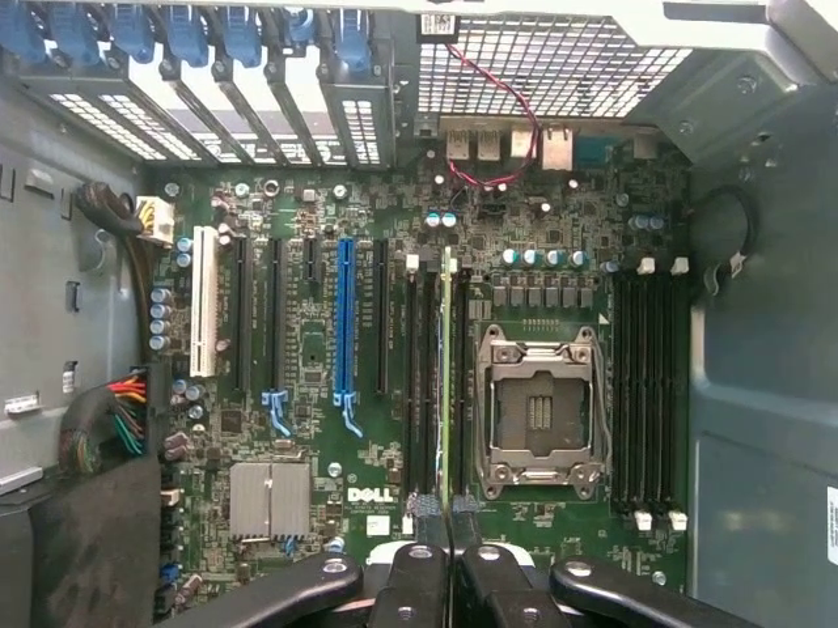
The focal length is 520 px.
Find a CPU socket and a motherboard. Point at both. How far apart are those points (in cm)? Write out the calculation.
CPU socket: at (540, 425), depth ~ 30.5 cm
Motherboard: at (390, 343), depth ~ 30.6 cm
Difference across the image ~ 10.1 cm
Depth difference = 30.6 - 30.5 = 0.1 cm
Straight-line distance = sqrt(difference across the image**2 + depth difference**2) = sqrt(10.1**2 + 0.1**2) = 10.1 cm
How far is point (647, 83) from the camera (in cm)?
23.5
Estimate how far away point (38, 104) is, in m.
0.217
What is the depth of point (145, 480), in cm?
26.5
